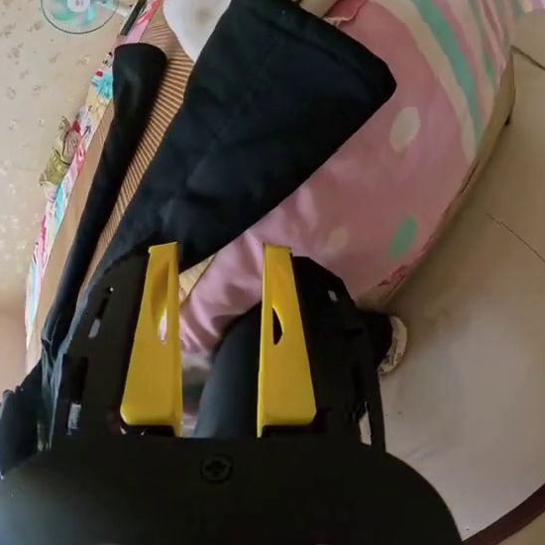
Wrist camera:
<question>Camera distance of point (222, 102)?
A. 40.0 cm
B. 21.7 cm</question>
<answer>B. 21.7 cm</answer>
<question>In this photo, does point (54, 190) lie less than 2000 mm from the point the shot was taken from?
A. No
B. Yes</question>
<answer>B. Yes</answer>
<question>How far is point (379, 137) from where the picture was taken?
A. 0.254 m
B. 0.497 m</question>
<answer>A. 0.254 m</answer>
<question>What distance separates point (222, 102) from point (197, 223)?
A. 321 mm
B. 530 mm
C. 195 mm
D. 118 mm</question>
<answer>D. 118 mm</answer>
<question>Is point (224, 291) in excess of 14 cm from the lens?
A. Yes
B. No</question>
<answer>A. Yes</answer>
